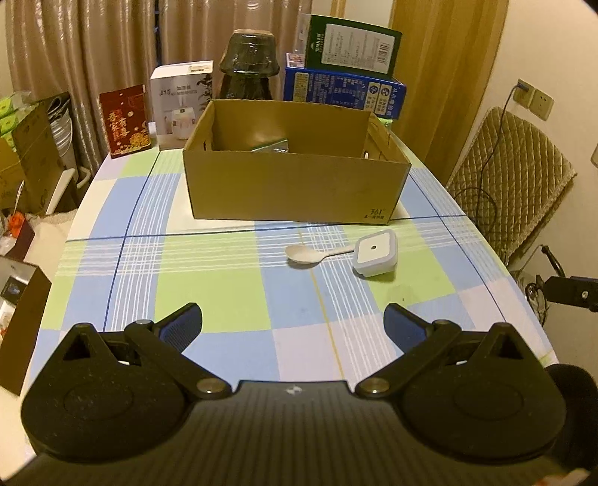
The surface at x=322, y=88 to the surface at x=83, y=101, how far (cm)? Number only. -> 138.2
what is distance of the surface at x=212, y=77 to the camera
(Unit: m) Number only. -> 0.486
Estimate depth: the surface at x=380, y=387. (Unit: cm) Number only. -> 5.8
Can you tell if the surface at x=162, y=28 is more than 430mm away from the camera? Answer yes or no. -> yes
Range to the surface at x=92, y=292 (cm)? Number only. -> 31.4
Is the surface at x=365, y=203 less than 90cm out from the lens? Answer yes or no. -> yes
